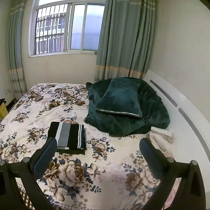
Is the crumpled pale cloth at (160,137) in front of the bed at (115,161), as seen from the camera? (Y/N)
N.
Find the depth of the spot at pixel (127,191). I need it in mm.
About 407 millimetres.
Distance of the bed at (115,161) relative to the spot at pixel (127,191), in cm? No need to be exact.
About 23 centimetres.
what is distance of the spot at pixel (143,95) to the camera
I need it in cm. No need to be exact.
About 98 centimetres.
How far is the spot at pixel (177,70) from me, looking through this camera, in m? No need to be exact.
About 0.80 metres.
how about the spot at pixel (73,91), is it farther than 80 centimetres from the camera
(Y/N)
Y.
